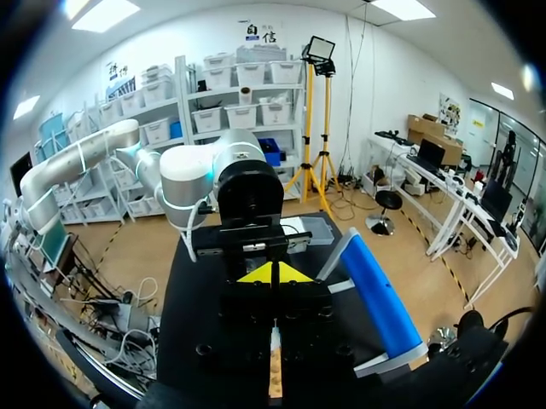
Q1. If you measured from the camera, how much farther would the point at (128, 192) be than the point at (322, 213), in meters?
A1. The point at (128, 192) sits 1.03 m further back.

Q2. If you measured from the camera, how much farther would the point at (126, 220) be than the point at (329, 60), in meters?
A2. The point at (126, 220) sits 0.68 m further back.

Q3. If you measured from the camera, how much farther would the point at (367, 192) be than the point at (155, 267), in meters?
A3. The point at (367, 192) sits 0.97 m further back.

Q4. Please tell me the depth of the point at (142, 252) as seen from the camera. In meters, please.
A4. 1.53 m, roughly.

